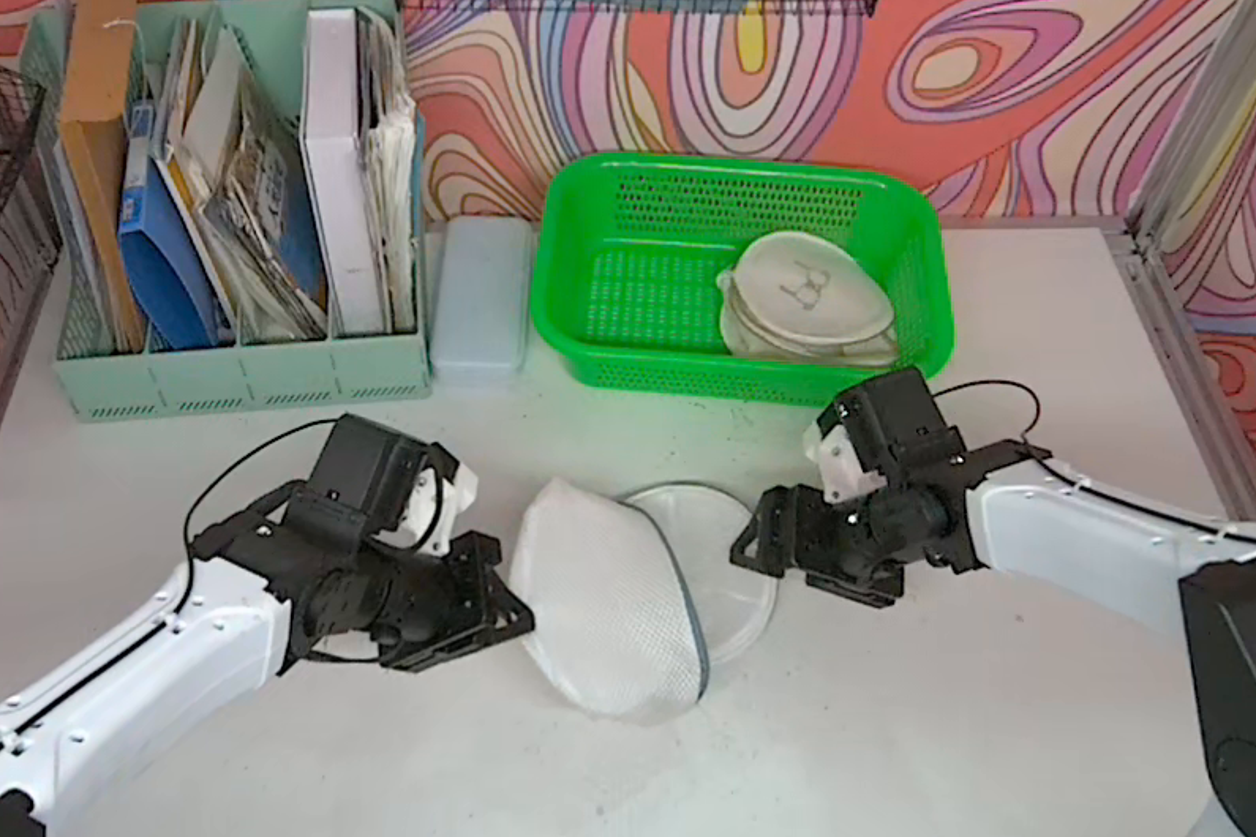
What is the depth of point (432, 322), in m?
1.114
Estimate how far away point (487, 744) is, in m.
0.885
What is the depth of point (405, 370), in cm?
107.0
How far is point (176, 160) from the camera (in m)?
0.937
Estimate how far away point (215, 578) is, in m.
0.588
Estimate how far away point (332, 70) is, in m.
0.981
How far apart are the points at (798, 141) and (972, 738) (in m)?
0.593
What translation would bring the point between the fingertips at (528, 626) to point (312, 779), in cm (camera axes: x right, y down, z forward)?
-16.1, 12.2, 3.1
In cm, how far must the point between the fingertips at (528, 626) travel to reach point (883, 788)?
29.9
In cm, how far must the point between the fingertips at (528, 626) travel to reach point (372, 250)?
36.0
